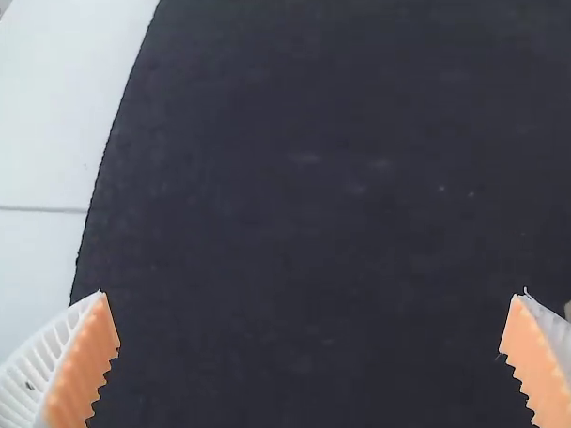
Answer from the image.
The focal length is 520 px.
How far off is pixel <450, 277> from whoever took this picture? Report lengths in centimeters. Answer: approx. 37.3 cm
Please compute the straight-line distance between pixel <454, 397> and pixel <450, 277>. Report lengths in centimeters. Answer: approx. 9.3 cm
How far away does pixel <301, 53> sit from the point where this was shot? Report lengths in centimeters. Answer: approx. 48.3 cm
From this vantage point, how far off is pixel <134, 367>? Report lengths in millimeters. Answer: approx. 342 mm
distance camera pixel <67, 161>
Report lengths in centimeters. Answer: approx. 44.2 cm
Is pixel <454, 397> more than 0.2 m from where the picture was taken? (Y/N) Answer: Y
